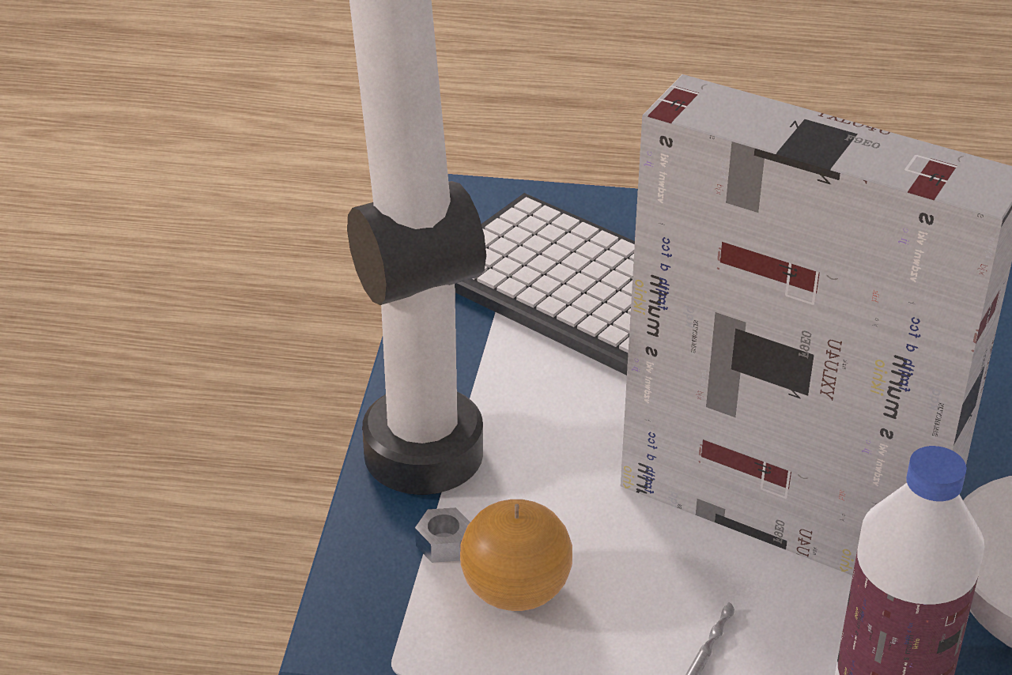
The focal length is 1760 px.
Distance of the box at (802,313) from the lens? Answer: The camera is 1.03 m from the box at (802,313).
In three-dimensional space, how far apart are the bottle at (913,575) and the nut at (438,526)? Answer: roughly 0.33 m
The spot at (630,514) or the bottle at (913,575): which one is nearer the camera? Answer: Looks like the bottle at (913,575).
Could you check if the nut at (438,526) is closer to the camera than 0.7 m? Return a boolean. Answer: false
What is the depth value of the spot at (588,292)? Answer: 1.34 m or so.
Of the spot at (643,547) and the spot at (62,542), which one is farther from the camera? Answer: The spot at (62,542).
